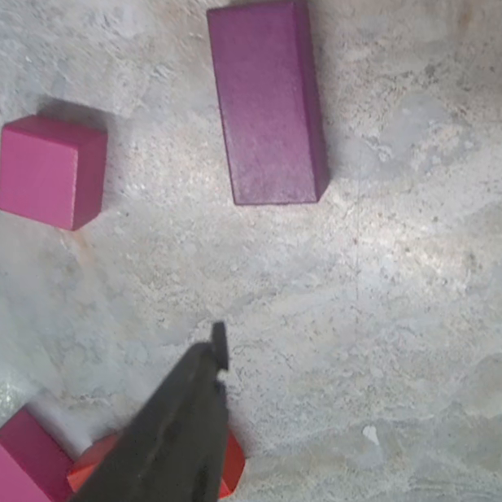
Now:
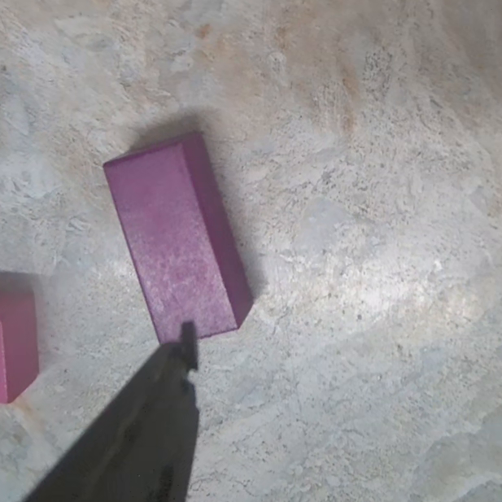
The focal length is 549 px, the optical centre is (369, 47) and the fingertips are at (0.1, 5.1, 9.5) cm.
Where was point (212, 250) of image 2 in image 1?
[303, 120]
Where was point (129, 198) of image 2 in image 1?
[229, 51]
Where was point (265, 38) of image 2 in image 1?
out of view
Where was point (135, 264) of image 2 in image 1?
[222, 118]
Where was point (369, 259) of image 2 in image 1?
[458, 163]
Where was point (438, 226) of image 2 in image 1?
out of view
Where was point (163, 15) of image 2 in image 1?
out of view
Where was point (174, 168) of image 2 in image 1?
[280, 30]
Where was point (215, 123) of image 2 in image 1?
out of view
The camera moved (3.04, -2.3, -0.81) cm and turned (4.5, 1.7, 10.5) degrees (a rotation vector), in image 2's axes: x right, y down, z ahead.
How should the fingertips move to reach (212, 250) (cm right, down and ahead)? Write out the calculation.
Same point in image 1: (303, 120)
Lens distortion: small
Without the rotation = (303, 120) rotated by (-4.5, -1.7, -10.5) degrees = (304, 177)
Disparity in x = 304 - 212 = 92 px
Pixels from centre = 304 - 369 = -65 px
Depth = (focal length * move right - pixels from centre * move ahead) / disparity = (549 * 3.04 - (-65) * (-0.81)) / 92 = (1668.96 - 52.65) / 92 = 1616.31 / 92 = 17.6 cm
Right of the camera ≈ -5.0 cm
Down from the camera ≈ 6.1 cm
Offset = (right, down, depth) - fingertips = (-5.0, 6.1, 17.6) - (0.1, 5.1, 9.5) = (-5.1, 1.0, 8.1) cm
Between the fingers? no
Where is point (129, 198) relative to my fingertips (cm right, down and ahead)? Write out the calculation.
Same point in image 1: (229, 51)
Lens distortion: small
Without the rotation = (229, 51) rotated by (-4.5, -1.7, -10.5) degrees = (218, 122)
Disparity in x = 218 - 129 = 89 px
Pixels from centre = 218 - 369 = -151 px
Depth = (focal length * move right - pixels from centre * move ahead) / disparity = (549 * 3.04 - (-151) * (-0.81)) / 89 = (1668.96 - 122.31) / 89 = 1546.65 / 89 = 17.4 cm
Right of the camera ≈ -7.6 cm
Down from the camera ≈ 4.4 cm
Offset = (right, down, depth) - fingertips = (-7.6, 4.4, 17.4) - (0.1, 5.1, 9.5) = (-7.7, -0.7, 7.9) cm
Between the fingers? no
